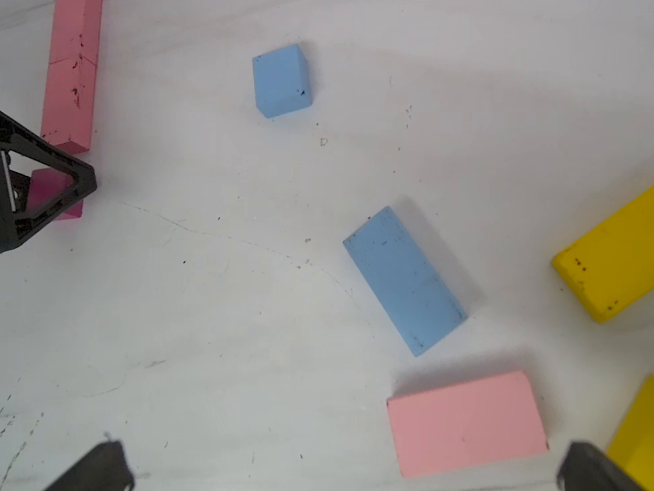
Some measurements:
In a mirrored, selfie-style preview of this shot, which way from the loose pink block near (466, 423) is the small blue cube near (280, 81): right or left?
right
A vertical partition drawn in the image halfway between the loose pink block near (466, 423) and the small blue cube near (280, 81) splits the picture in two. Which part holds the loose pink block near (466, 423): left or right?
right
